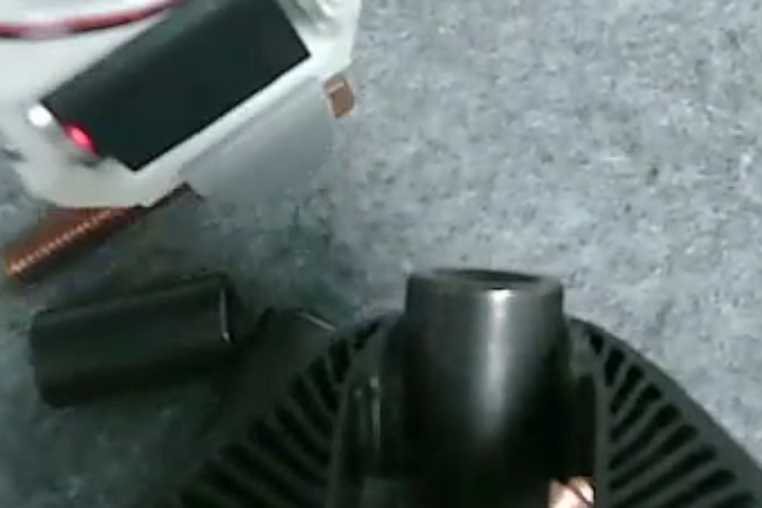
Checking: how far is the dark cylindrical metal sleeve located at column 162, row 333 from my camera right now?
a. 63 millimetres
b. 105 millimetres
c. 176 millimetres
c. 176 millimetres
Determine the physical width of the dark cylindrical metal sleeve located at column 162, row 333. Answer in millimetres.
17 millimetres.
